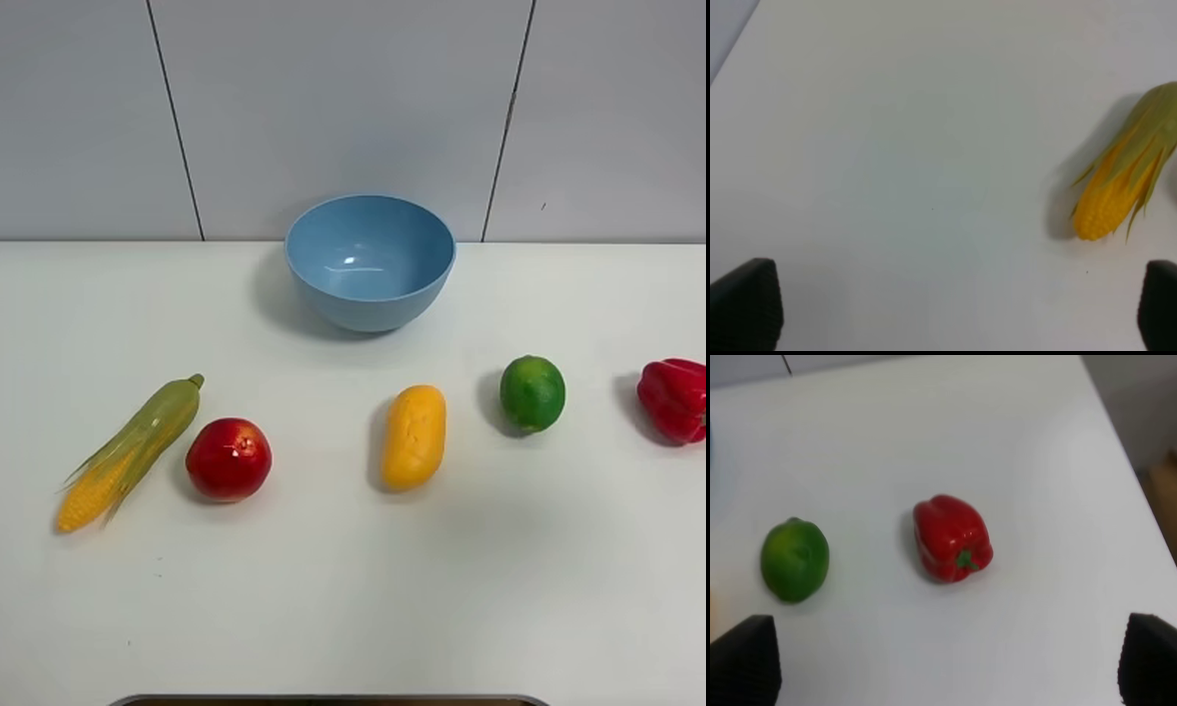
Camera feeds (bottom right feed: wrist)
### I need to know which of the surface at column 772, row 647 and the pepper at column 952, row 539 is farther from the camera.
The pepper at column 952, row 539.

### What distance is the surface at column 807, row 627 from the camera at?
455 mm.

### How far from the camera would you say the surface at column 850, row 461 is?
543 mm.

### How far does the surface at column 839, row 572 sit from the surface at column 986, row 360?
339 mm.

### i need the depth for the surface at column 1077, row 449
544 mm.

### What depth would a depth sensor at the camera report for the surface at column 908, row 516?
508 mm.

